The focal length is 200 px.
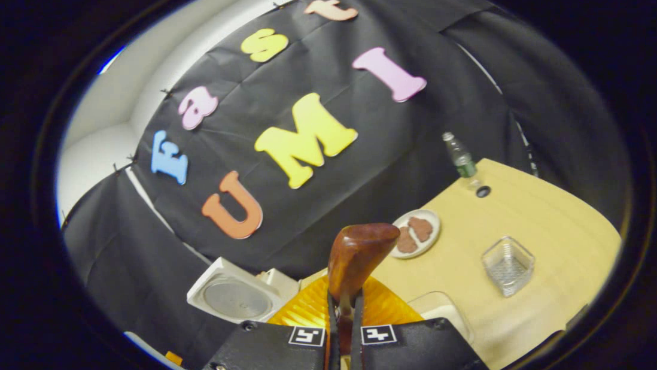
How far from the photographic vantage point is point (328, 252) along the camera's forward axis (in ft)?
2.784

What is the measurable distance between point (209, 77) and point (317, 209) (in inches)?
38.13

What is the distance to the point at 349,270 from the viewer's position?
8.7 cm

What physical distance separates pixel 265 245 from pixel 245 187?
32.3 cm

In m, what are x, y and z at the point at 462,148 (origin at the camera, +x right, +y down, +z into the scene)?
(0.407, -0.136, 0.478)

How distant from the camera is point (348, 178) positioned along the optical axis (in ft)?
2.553

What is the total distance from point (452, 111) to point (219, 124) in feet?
3.382

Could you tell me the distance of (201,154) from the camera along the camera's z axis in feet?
2.428

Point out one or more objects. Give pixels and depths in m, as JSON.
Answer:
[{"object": "wooden spoon", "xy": [355, 257], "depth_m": 0.083}]

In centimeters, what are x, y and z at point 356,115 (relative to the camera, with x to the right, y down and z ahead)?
(10.9, -31.7, 71.9)

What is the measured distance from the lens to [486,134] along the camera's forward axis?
2.122 feet

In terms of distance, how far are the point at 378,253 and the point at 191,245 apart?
1.108 meters

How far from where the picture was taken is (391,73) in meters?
0.650

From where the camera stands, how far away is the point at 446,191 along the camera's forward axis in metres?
0.639

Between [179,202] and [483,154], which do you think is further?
[179,202]

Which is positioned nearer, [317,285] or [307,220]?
[317,285]

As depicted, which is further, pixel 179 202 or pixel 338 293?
pixel 179 202

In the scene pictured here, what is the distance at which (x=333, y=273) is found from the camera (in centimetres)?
9.5
